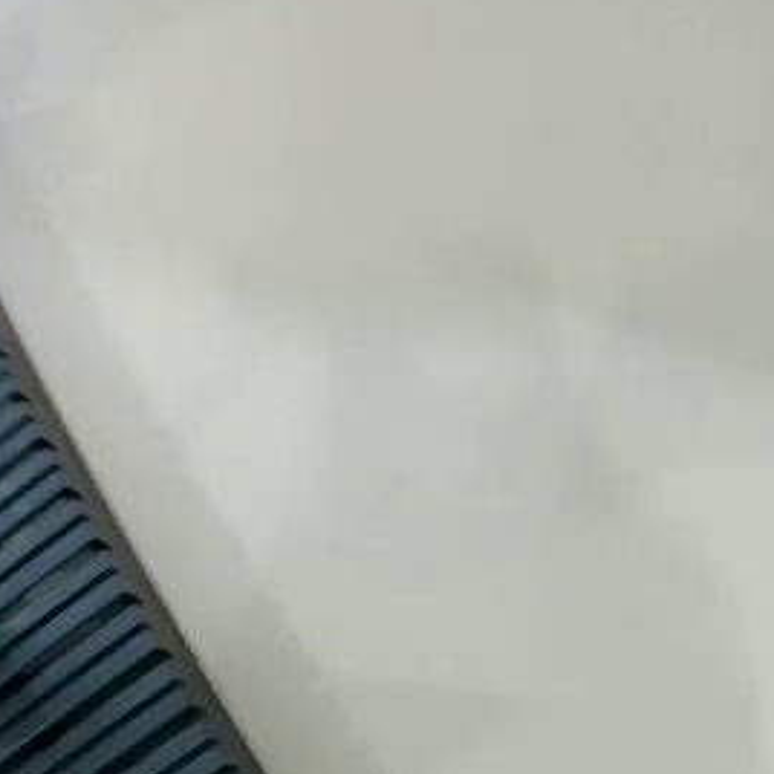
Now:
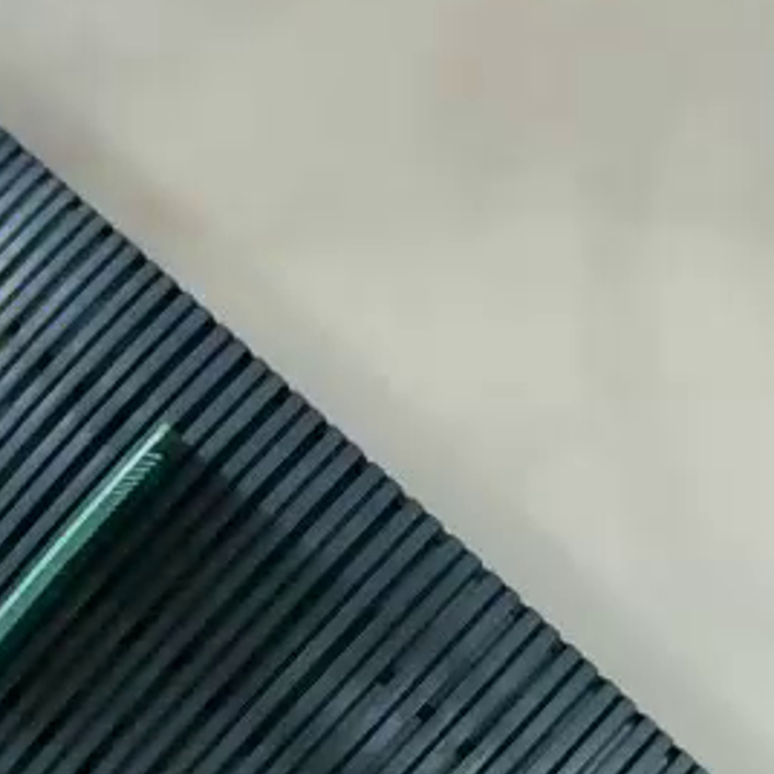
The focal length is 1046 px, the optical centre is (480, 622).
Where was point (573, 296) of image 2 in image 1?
[542, 538]
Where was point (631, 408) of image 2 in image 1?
[582, 710]
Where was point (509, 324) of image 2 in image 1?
[447, 563]
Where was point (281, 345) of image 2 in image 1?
[164, 530]
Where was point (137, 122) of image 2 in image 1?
[85, 220]
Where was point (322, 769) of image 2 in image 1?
out of view
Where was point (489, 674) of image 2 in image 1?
out of view
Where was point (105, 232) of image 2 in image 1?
out of view
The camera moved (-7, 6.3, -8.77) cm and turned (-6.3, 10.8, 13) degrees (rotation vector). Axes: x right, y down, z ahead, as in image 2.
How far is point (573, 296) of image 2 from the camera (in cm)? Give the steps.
Match in image 1: (542, 538)
Lens distortion: too large to triangulate
Depth ~ 33.3 cm
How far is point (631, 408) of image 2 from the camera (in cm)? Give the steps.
Match in image 1: (582, 710)
Lens distortion: small
Without the rotation = (582, 710) rotated by (6.3, -10.8, -13) degrees = (390, 593)
Shift in x = 390 - 631 = -241 px
Pixels from centre = 390 - 480 = -90 px
Depth = (focal length * move right - pixels from centre * move ahead) / shift = (1046 * (-7) - (-90) * (-8.77)) / (-241) = (-7322 - 789.3) / (-241) = -8111.3 / (-241) = 33.7 cm
